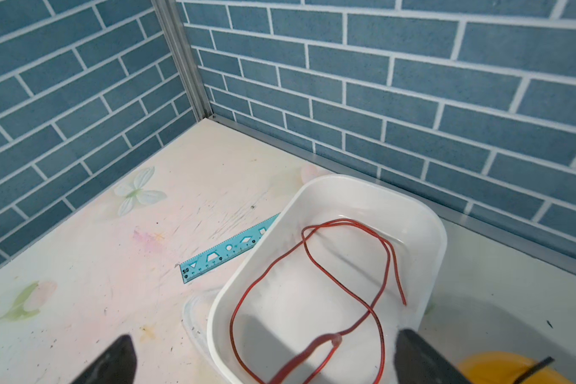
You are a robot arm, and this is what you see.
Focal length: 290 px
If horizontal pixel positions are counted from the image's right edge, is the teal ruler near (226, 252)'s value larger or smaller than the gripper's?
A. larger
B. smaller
A

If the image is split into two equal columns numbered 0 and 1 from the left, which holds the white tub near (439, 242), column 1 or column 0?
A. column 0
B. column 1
B

